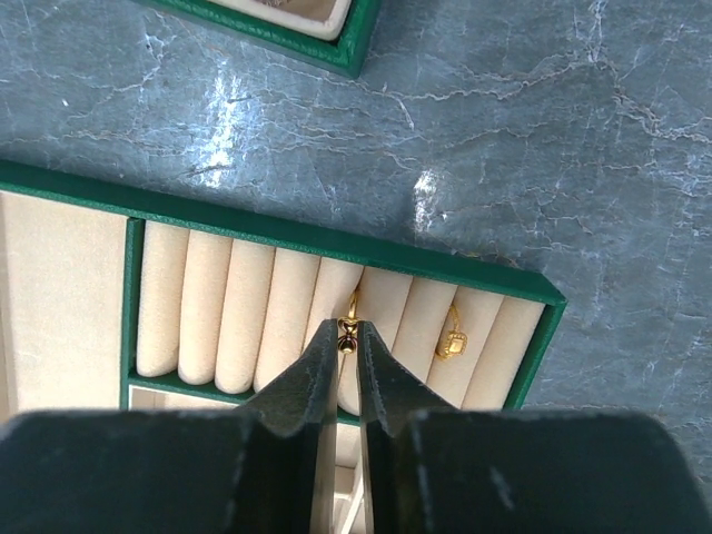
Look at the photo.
depth to the spot at pixel (136, 218) (cm)	14.6
distance camera to the spot at pixel (500, 132) (cm)	15.0
the spot at pixel (265, 146) / the spot at pixel (500, 132) distance (cm)	8.2
range to the spot at pixel (70, 238) (cm)	16.4
viewer distance to the spot at pixel (265, 146) (cm)	15.3
estimated depth of the spot at pixel (205, 48) (cm)	14.3
measured depth of the spot at pixel (198, 79) (cm)	14.6
